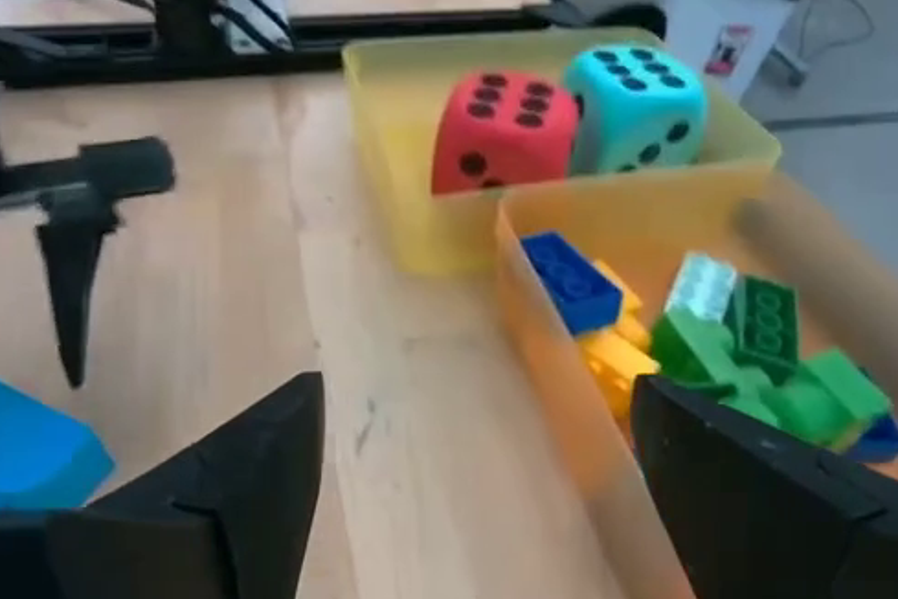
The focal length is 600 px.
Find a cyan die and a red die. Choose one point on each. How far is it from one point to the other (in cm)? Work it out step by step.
Cyan die: pixel (638, 90), depth: about 37.0 cm
Red die: pixel (511, 113), depth: about 34.7 cm
Offset in the image plane: about 8.5 cm
Depth offset = 37.0 - 34.7 = 2.3 cm
Straight-line distance = sqrt(offset in the image plane^2 + depth offset^2) = sqrt(8.5^2 + 2.3^2) = 8.8 cm
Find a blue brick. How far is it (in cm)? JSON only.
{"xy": [584, 294], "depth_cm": 28.5}
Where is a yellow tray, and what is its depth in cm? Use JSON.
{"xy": [406, 72], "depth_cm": 44.5}
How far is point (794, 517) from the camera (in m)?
0.067
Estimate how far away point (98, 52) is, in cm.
47.9
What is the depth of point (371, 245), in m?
0.380
